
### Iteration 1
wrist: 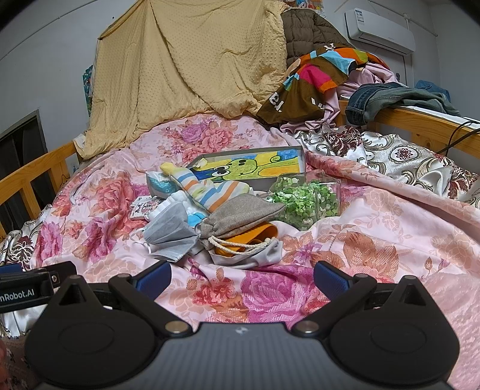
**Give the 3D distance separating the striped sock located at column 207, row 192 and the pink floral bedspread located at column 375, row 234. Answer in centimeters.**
29.7 centimetres

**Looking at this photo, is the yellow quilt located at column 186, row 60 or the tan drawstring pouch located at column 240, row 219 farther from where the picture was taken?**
the yellow quilt

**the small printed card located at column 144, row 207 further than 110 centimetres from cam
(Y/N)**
N


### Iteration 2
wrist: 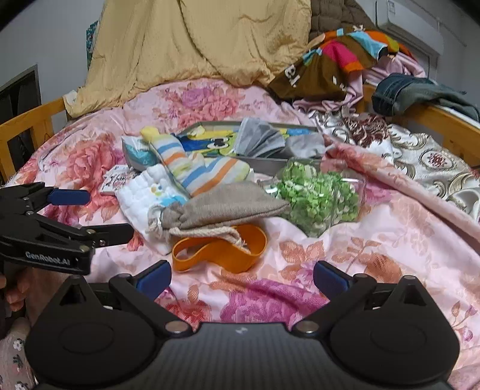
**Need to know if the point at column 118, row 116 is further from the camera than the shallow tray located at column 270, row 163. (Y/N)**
Y

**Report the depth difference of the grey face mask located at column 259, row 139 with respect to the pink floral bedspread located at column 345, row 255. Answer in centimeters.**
The grey face mask located at column 259, row 139 sits 18.4 centimetres further back.

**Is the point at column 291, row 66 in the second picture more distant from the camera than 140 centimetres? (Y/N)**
N

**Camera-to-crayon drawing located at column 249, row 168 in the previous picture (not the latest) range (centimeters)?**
Roughly 66.6 centimetres from the viewpoint.

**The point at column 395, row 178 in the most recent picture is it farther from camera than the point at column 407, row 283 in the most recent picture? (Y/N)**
Y

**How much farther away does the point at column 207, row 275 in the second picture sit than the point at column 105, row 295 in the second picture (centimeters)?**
That's about 15.8 centimetres.

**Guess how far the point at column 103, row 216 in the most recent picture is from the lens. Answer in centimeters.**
The depth is 28.5 centimetres.

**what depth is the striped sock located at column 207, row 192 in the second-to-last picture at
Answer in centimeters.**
Maybe 39.5 centimetres.

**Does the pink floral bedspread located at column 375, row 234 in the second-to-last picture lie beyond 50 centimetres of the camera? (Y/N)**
N

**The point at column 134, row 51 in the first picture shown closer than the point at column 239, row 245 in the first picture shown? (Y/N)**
N

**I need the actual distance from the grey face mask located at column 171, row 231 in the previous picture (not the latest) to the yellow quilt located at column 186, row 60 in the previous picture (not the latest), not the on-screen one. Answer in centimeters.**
About 115.9 centimetres apart.

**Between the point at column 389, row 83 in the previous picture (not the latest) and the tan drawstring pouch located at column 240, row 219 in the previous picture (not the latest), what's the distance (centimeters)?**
Around 72.9 centimetres, point to point.

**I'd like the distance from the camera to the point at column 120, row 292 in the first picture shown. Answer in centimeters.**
Roughly 7.1 centimetres.

